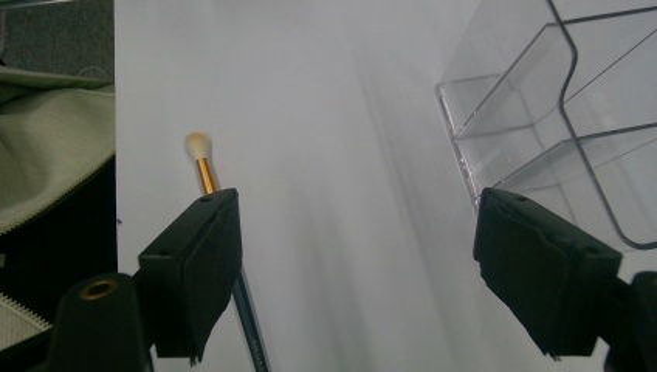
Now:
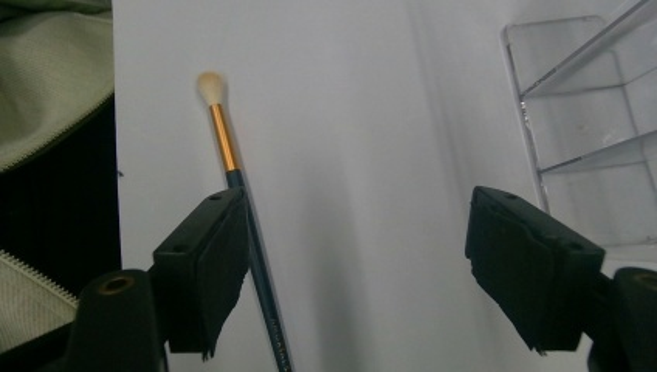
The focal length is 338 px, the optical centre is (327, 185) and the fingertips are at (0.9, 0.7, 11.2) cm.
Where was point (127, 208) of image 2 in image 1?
[125, 251]
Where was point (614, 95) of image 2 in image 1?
[527, 132]
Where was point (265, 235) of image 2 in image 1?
[247, 267]
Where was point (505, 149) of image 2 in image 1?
[446, 181]
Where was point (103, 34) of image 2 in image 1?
[104, 106]
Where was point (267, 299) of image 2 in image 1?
[249, 323]
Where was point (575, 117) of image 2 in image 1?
[500, 151]
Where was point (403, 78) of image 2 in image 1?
[358, 129]
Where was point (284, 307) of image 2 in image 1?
[264, 329]
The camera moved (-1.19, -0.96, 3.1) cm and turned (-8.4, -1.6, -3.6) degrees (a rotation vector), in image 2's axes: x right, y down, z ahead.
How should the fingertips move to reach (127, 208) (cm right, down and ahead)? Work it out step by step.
Same point in image 1: (125, 251)
Lens distortion: small
With the camera's turn undone = (125, 251) rotated by (8.4, 1.6, 3.6) degrees = (138, 188)
Shift in y = 188 - 208 = -20 px
Pixels from centre = 188 - 185 = 3 px
Depth = (focal length · move down - pixels from centre · move ahead) / shift = (338 · (-0.96) - 3 · 3.1) / (-20) = (-324.48 - 9.3) / (-20) = -333.78 / (-20) = 16.7 cm
Right of the camera = (x - centre x) · depth / focal length = (127 - 327) · 16.7 / 338 = -9.9 cm
Down from the camera = (y - centre y) · depth / focal length = (208 - 185) · 16.7 / 338 = 1.1 cm
From the fingertips = (right, down, depth) - fingertips = (-9.9, 1.1, 16.7) - (0.9, 0.7, 11.2) = (-10.8, 0.4, 5.5) cm
Between the fingers? no
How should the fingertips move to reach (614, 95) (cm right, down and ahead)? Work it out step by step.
Same point in image 1: (527, 132)
Lens distortion: small
With the camera's turn undone = (527, 132) rotated by (8.4, 1.6, 3.6) degrees = (551, 92)
Shift in x = 551 - 614 = -63 px
Pixels from centre = 551 - 327 = 224 px
Depth = (focal length · move right - pixels from centre · move ahead) / shift = (338 · (-1.19) - 224 · 3.1) / (-63) = (-402.22 - 694.4) / (-63) = -1096.62 / (-63) = 17.4 cm
Right of the camera = (x - centre x) · depth / focal length = (614 - 327) · 17.4 / 338 = 14.8 cm
Down from the camera = (y - centre y) · depth / focal length = (95 - 185) · 17.4 / 338 = -4.6 cm
From the fingertips = (right, down, depth) - fingertips = (14.8, -4.6, 17.4) - (0.9, 0.7, 11.2) = (13.9, -5.3, 6.2) cm
Between the fingers? no
